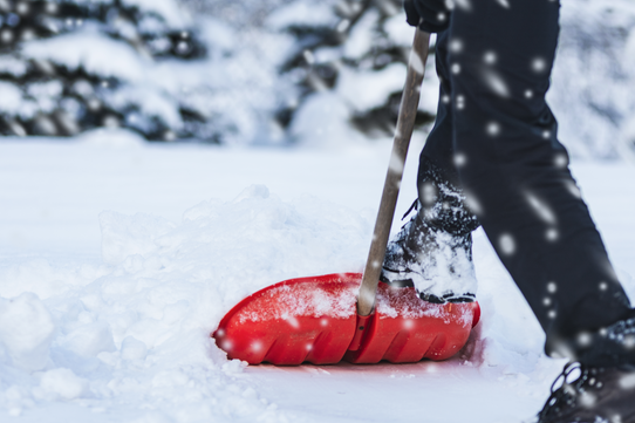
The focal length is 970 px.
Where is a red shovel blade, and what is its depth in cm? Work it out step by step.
Location: (340, 327)
Edge pixels: (220, 325), (473, 325)
Apparent size = 473 − 220 = 253 px
True size ≈ 50.2 cm
Distance = focal length × true size / apparent size = 970 × 50.2 / 253 = 192.5 cm
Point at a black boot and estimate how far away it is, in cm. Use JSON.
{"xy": [599, 418], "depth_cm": 149.4}
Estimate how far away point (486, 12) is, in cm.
148.5
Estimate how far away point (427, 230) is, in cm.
192.9
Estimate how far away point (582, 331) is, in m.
1.48
